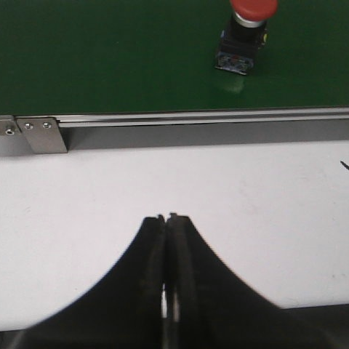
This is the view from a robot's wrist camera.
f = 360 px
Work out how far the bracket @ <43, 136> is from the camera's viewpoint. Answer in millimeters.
Roughly 334 millimeters
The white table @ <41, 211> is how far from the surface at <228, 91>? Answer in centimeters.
Roughly 21.3 centimeters
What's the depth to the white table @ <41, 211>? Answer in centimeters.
Roughly 34.5 centimeters
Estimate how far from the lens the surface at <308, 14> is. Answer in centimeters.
Roughly 38.3 centimeters
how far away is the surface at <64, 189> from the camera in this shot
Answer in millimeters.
Roughly 356 millimeters
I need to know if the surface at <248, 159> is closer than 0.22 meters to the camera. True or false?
False
